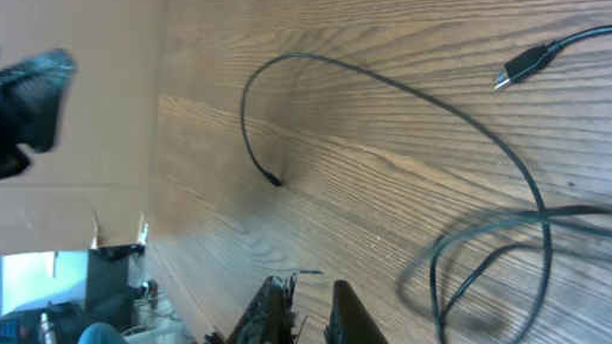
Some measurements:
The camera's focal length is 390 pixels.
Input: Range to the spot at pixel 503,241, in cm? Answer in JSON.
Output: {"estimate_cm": 28.2}
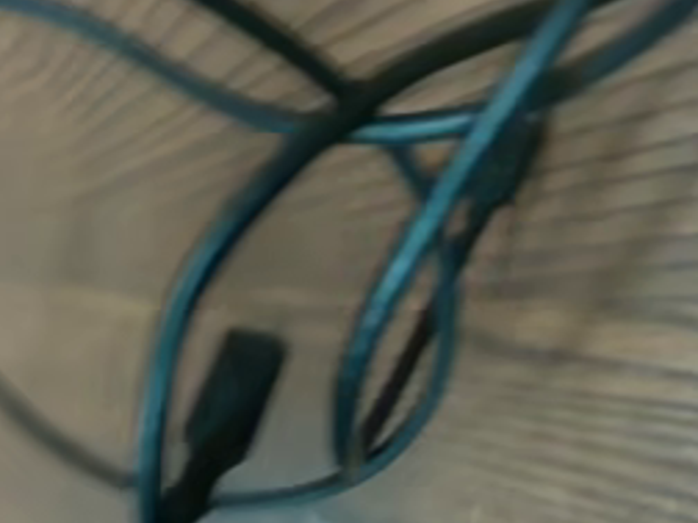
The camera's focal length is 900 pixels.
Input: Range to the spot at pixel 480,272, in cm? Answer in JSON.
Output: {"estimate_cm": 24.0}
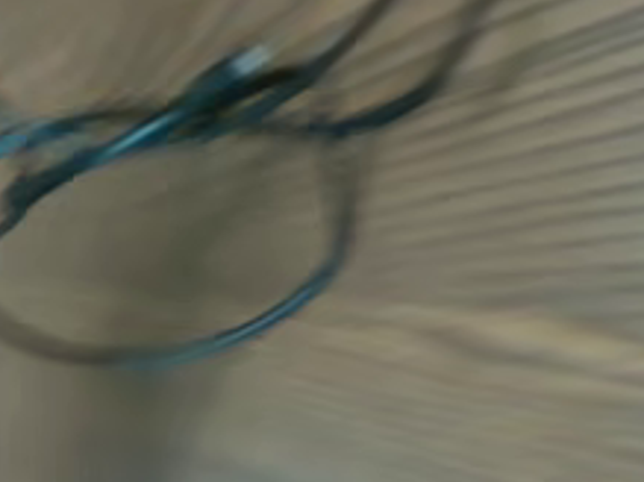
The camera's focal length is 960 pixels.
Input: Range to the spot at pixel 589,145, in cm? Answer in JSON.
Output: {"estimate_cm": 26.4}
